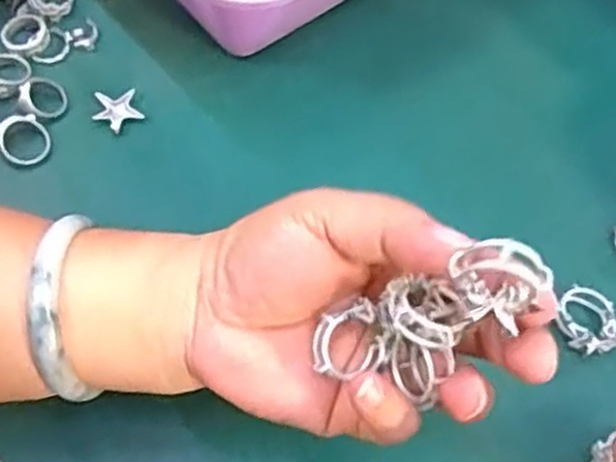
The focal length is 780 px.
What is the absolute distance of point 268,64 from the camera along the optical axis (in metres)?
0.41

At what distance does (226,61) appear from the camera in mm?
406

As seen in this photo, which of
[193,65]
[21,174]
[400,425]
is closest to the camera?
[400,425]

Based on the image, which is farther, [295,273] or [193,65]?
[193,65]

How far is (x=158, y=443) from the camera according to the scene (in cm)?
32.0

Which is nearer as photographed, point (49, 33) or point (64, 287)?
point (64, 287)

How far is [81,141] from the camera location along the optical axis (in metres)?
0.38

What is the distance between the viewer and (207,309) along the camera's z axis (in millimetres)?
265

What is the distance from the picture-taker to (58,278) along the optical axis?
27.0 centimetres

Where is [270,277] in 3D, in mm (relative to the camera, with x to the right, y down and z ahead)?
(-12, 15, 255)

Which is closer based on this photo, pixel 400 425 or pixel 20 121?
pixel 400 425

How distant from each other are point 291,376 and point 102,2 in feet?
0.84

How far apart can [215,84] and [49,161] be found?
92 mm

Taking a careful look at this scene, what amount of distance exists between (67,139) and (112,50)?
5.8 centimetres

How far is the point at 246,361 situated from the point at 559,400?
157mm

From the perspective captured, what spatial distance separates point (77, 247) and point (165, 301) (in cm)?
3.9

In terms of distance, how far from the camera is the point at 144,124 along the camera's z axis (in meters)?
0.39

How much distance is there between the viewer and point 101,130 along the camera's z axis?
38.0cm

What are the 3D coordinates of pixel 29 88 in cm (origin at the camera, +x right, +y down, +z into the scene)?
(-13.7, -7.0, 37.7)

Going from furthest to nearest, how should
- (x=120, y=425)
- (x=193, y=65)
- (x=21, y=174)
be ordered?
(x=193, y=65) > (x=21, y=174) > (x=120, y=425)

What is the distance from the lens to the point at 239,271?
25.8 centimetres

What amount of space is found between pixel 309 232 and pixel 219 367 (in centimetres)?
5.7

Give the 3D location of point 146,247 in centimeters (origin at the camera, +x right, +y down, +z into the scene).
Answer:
(-5.9, 0.6, 28.2)
